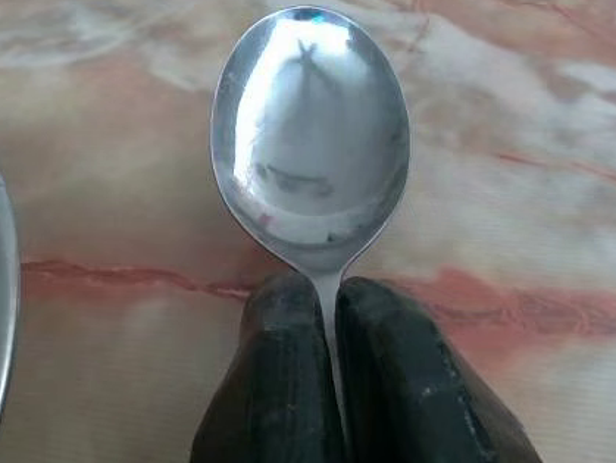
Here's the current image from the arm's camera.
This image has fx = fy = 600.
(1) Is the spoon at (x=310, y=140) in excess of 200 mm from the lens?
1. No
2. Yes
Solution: 1
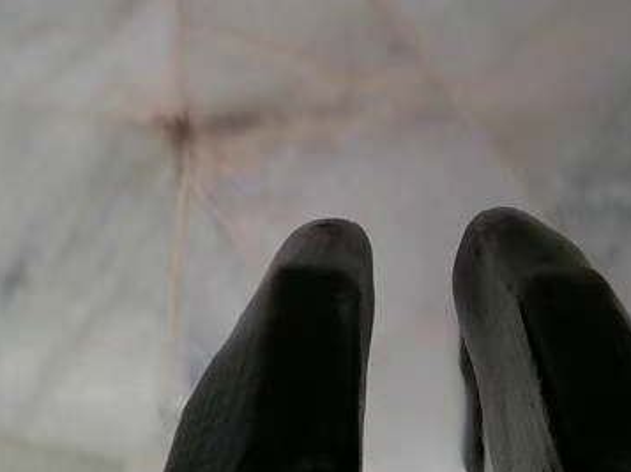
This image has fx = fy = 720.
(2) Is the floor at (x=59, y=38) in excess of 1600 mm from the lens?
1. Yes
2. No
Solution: 2
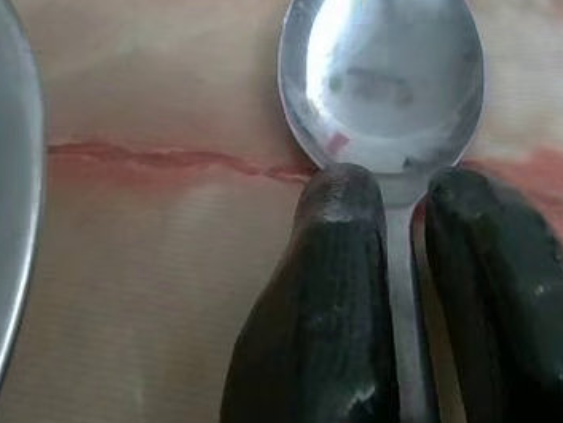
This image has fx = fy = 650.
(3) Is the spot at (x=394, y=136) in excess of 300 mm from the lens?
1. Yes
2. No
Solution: 2
